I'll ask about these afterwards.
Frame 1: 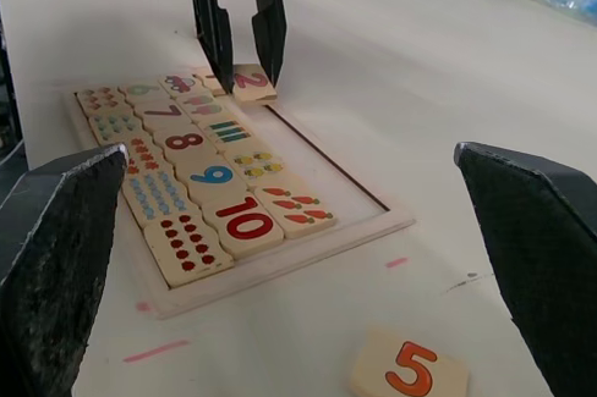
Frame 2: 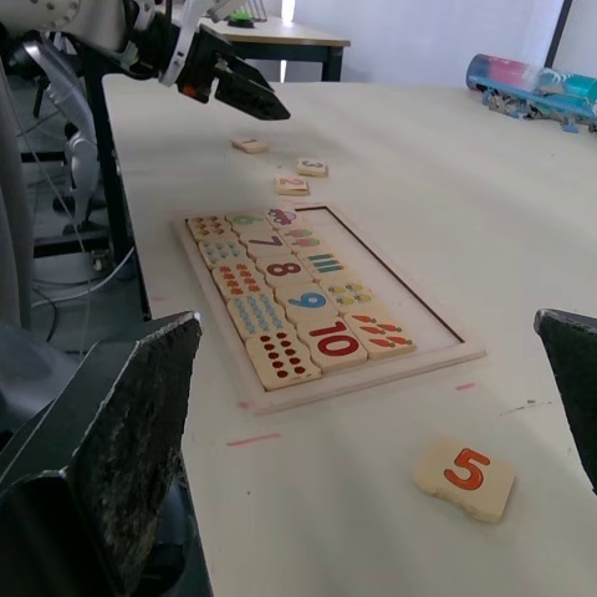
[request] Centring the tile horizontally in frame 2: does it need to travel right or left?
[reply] left
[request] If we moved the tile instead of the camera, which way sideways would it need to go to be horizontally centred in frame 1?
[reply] right
